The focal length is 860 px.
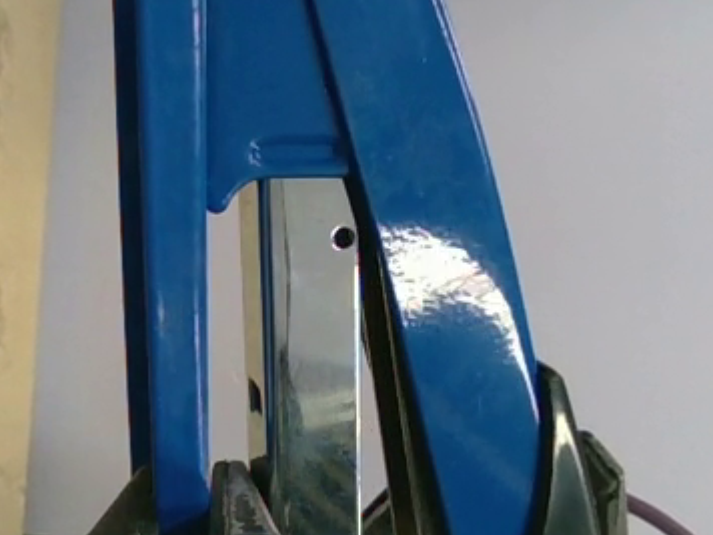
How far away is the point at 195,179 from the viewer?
11.1 centimetres

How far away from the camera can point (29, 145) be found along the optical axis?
0.67 meters

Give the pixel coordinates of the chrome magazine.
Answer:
(305,365)

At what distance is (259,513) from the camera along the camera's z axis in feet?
0.37

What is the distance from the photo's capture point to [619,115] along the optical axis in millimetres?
760

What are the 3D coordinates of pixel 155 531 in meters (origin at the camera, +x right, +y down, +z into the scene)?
(-0.026, 0.034, 0.105)

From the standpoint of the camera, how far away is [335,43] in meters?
0.13

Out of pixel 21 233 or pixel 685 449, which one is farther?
pixel 685 449

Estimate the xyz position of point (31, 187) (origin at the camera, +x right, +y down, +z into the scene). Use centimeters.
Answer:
(-26.6, -6.6, 68.1)

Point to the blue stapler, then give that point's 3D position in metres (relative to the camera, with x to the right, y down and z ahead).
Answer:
(421, 245), at (0.010, -0.003, 0.137)

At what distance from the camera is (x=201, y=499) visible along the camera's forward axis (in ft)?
0.37

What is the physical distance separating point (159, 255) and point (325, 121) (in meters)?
0.04

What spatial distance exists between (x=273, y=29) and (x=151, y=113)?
0.03 meters

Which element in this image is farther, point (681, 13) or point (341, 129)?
point (681, 13)

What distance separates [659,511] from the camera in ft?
2.41

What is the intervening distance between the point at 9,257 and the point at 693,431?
1.878 ft

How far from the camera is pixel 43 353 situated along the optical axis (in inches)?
28.49

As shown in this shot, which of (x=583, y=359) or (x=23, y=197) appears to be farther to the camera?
(x=583, y=359)

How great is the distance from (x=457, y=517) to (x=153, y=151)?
3.65 inches
